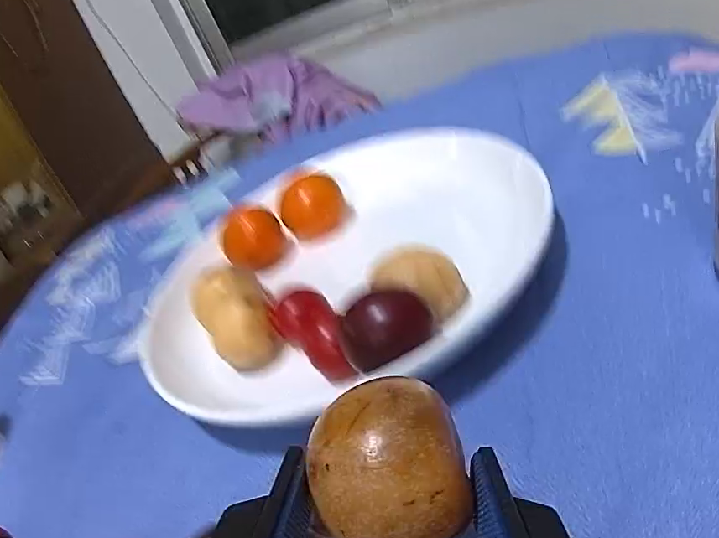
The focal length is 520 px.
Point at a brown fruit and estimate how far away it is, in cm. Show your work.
Position in the image: (390, 473)
Opposite edges: (309, 490), (463, 455)
Span in pixels = √((463 − 309)² + (490 − 455)²) = 158 px
True span ≈ 3.4 cm
Depth = focal length × true span / span in pixels = 520 × 3.4 / 158 = 11.2 cm
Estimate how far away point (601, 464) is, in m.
0.177
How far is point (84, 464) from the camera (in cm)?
28.7
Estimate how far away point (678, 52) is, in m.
0.379
